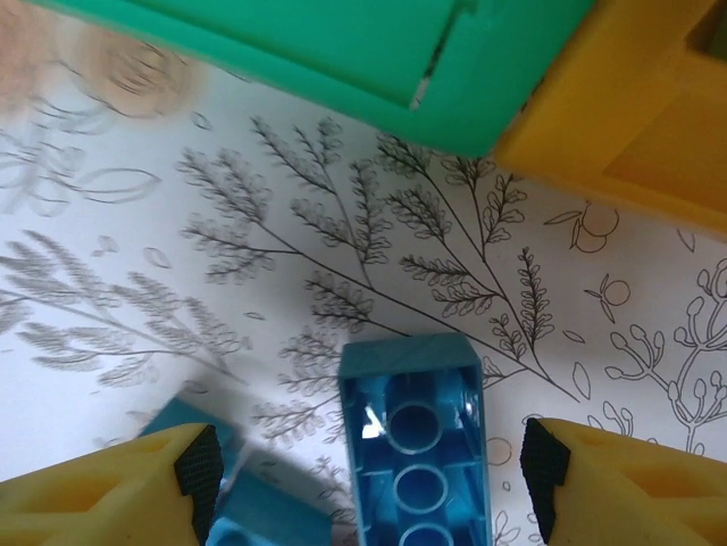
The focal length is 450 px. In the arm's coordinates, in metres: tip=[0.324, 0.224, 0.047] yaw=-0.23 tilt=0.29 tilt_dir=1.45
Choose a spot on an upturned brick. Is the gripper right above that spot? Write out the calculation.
Upturned brick: at (415, 455)
Spot straight below the gripper: (373, 411)
Gap right in the picture ≈ 0.010 m
Gap up in the picture ≈ -0.010 m
Picture right, in the arm's axes = (cos(yaw), sin(yaw)) = (cos(-0.23), sin(-0.23)) = (0.974, -0.228)
Picture up, in the arm's axes = (-sin(yaw), cos(yaw)) = (0.228, 0.974)
Move = gap right × picture right + gap up × picture up = 0.010 × (0.974, -0.228) + (-0.010) × (0.228, 0.974) = (0.007, -0.012) m
New position = tip + move = (0.324, 0.224) + (0.007, -0.012) = (0.331, 0.212) m
Length of the move = √(0.007² + (-0.012)²) = 0.014 m
Lined up (within 0.02 m)? 0.014 < 0.02, so yes
